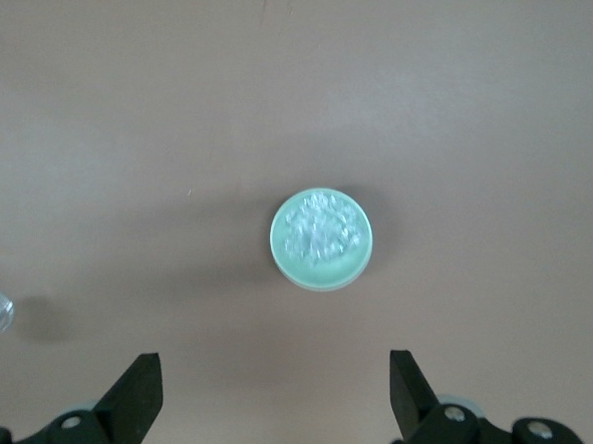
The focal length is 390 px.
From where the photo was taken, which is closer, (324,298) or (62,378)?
(324,298)

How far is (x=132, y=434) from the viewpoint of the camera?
12.5cm

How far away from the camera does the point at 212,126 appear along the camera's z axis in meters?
0.558

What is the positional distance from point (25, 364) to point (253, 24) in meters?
0.666

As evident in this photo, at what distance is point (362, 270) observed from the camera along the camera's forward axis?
1.876 feet

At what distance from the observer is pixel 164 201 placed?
58.6 cm

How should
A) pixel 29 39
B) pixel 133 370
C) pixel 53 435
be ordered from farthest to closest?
pixel 29 39 > pixel 133 370 > pixel 53 435

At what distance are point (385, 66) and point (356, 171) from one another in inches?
5.78

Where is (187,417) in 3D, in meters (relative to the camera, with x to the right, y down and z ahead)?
(-0.182, 0.326, 0.649)

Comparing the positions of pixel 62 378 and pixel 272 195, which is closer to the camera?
pixel 272 195

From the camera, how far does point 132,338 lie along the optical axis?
0.632 metres

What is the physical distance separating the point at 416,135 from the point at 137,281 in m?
0.474

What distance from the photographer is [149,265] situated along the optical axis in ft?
1.989

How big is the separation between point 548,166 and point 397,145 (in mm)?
206

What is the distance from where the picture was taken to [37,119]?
1.911 feet

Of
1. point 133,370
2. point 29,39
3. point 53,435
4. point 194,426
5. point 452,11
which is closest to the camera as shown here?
point 53,435

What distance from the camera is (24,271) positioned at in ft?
2.066

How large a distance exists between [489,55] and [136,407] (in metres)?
0.561

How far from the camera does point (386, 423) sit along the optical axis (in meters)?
0.615

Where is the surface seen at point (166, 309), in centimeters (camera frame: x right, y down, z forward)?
(-20.6, 13.8, 61.7)

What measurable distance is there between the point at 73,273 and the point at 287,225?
360 mm

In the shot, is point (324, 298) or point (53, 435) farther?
point (324, 298)

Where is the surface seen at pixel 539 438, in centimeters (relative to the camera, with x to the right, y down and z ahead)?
(5.8, 5.1, 9.1)
